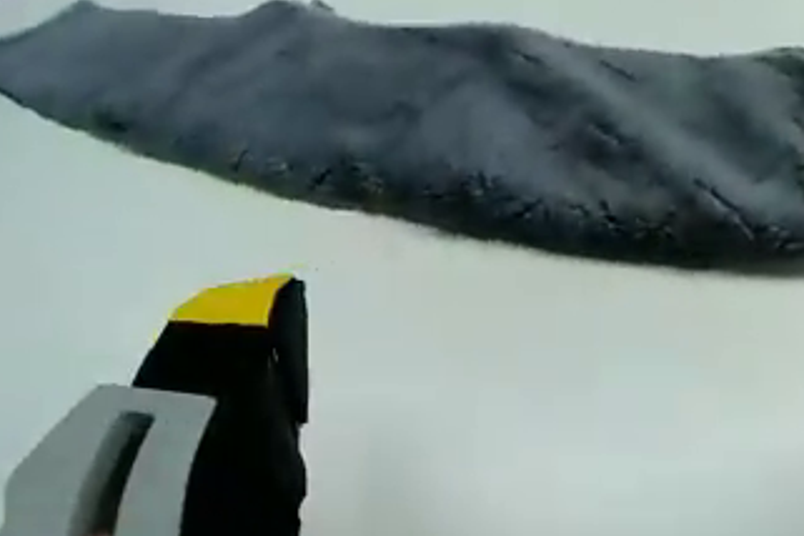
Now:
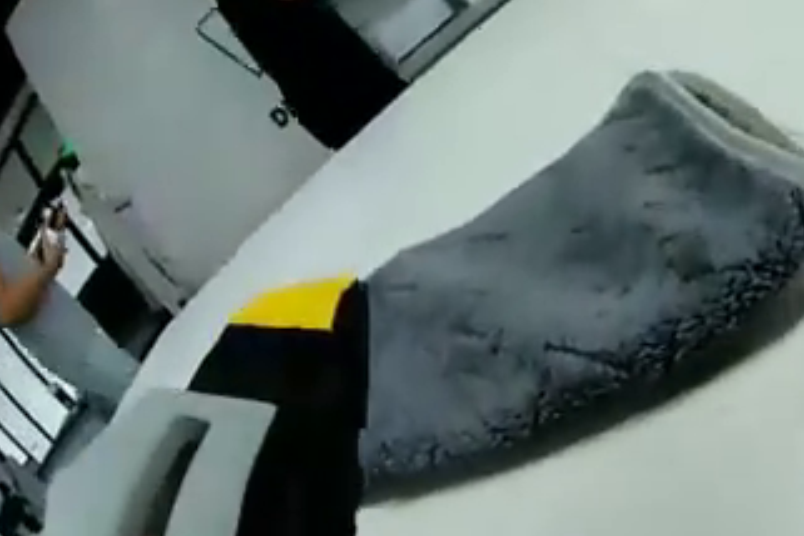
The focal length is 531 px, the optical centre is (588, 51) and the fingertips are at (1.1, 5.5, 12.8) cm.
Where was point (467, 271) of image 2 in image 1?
[599, 82]
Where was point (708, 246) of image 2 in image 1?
out of view
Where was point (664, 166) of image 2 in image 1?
[801, 121]
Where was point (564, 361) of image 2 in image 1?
[710, 201]
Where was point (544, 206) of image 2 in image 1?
[684, 81]
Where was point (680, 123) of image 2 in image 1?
out of view
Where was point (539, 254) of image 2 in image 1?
[669, 112]
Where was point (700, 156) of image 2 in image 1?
out of view
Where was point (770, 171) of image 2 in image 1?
out of view
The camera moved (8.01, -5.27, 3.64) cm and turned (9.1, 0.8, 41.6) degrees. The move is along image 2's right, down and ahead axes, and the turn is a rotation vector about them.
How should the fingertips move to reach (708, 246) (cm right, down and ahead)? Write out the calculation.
Match in image 1: out of view, so can't triangulate
Depth: about 14.2 cm
Right of the camera: about 3.4 cm
Down from the camera: about 5.6 cm
Offset = (right, down, depth) - fingertips = (3.4, 5.6, 14.2) - (1.1, 5.5, 12.8) = (2.3, 0.1, 1.4) cm
Would closing now pinch that exact spot? maybe
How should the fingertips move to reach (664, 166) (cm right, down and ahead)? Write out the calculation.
Match in image 1: (801, 121)
Lens distortion: too large to triangulate
Depth: about 19.9 cm
Right of the camera = (x - centre x) * depth / focal length = (664 - 588) * 19.9 / 531 = 2.8 cm
Down from the camera = (y - centre y) * depth / focal length = (166 - 51) * 19.9 / 531 = 4.3 cm
Offset = (right, down, depth) - fingertips = (2.8, 4.3, 19.9) - (1.1, 5.5, 12.8) = (1.7, -1.2, 7.1) cm
Would closing now pinch that exact spot? no
